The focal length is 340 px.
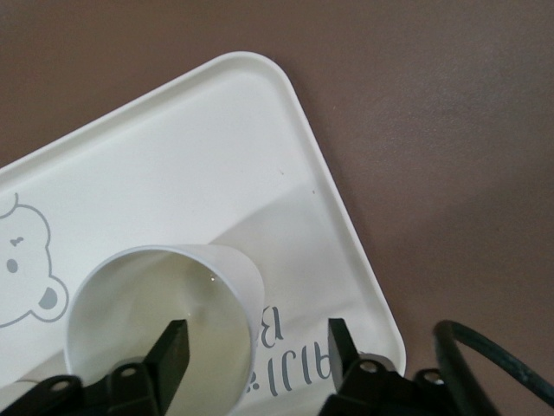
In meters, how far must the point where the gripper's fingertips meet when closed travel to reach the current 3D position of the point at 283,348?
0.051

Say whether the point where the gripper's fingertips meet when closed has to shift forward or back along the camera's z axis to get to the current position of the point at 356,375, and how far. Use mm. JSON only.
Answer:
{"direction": "back", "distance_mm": 57}

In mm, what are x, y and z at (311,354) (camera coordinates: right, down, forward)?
(19, 88, 203)

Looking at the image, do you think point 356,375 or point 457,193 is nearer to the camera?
point 356,375

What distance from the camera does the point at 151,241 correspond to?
216 millimetres

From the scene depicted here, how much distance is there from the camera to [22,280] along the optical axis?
0.753 feet

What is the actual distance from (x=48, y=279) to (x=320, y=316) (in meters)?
0.186

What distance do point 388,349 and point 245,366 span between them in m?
0.088

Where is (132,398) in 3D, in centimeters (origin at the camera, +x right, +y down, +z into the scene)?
(-4.1, 5.4, 9.4)

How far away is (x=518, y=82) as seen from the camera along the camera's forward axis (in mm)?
187

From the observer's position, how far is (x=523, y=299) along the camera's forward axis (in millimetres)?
188

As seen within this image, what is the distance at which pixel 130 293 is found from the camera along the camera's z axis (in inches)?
6.62

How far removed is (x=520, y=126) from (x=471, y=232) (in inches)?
2.58

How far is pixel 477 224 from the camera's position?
0.626 ft

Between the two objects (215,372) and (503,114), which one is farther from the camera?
(503,114)

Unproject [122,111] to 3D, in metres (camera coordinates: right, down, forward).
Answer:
(-0.097, -0.061, 0.207)

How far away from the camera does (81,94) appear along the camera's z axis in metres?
0.222

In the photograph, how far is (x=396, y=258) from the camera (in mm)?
197

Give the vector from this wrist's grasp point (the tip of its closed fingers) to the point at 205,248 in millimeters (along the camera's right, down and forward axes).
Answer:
(-30, -38, 21)

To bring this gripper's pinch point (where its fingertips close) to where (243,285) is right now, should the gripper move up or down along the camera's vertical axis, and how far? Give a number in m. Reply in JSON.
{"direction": "up", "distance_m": 0.024}

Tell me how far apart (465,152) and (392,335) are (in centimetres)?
11.3

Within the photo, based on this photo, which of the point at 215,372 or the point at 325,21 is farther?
the point at 325,21

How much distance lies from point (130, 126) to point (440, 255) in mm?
207

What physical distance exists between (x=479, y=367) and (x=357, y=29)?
0.210 m

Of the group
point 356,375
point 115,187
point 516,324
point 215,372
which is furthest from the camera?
point 115,187

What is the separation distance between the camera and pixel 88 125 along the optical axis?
0.687 feet

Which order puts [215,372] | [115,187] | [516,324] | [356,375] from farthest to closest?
[115,187], [516,324], [215,372], [356,375]
